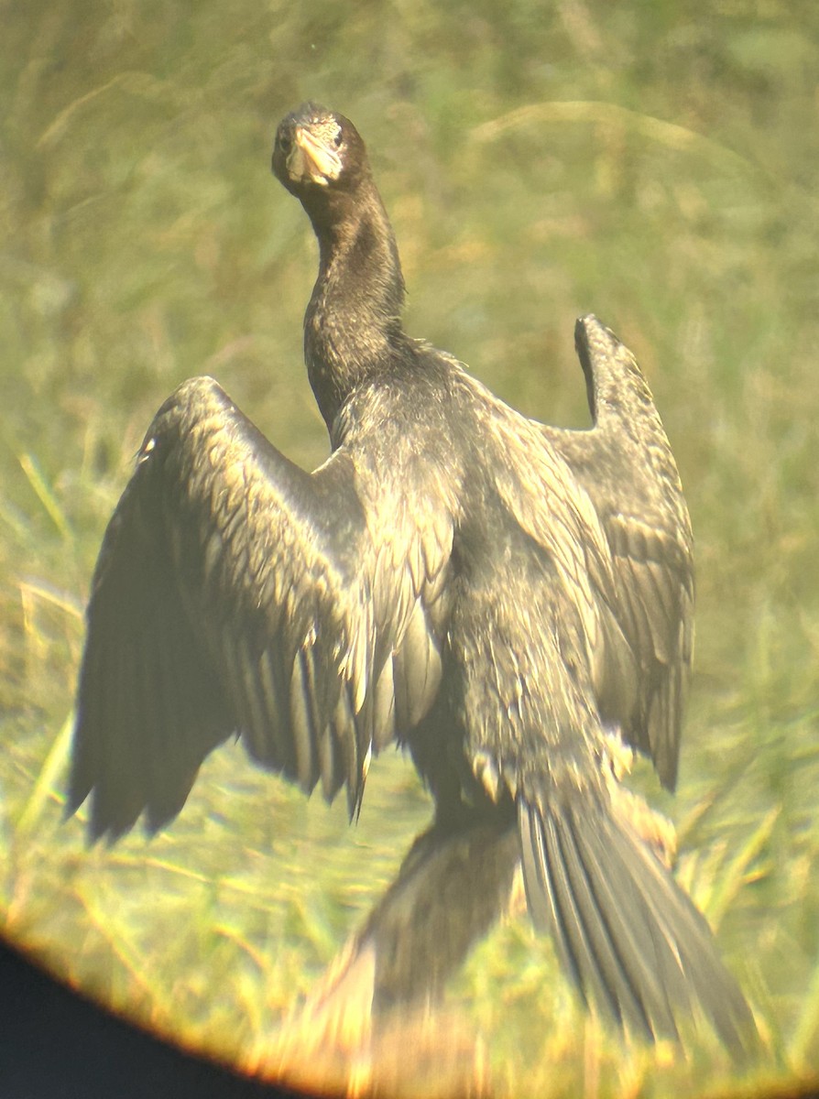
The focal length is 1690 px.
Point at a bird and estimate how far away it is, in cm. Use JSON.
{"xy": [417, 616], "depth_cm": 81.9}
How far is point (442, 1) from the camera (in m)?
0.851
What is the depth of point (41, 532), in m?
0.885
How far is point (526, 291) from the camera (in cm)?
87.2
